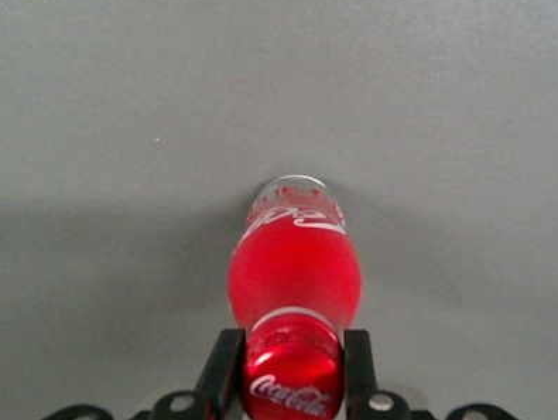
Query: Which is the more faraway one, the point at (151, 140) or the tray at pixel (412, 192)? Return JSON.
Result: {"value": null}
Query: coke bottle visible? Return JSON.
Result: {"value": true}
